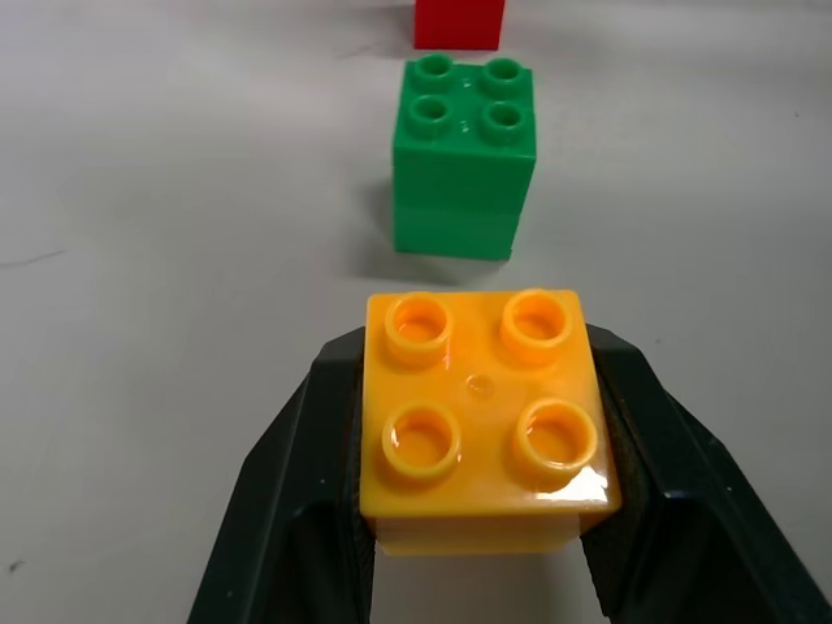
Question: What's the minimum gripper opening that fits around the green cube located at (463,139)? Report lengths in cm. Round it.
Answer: About 3 centimeters.

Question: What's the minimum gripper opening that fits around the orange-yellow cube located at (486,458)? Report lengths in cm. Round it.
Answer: About 3 centimeters.

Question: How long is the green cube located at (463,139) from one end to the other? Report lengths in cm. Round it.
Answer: My estimate is 5 centimeters.

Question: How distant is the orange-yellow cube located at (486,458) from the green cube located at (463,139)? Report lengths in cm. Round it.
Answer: 7 centimeters

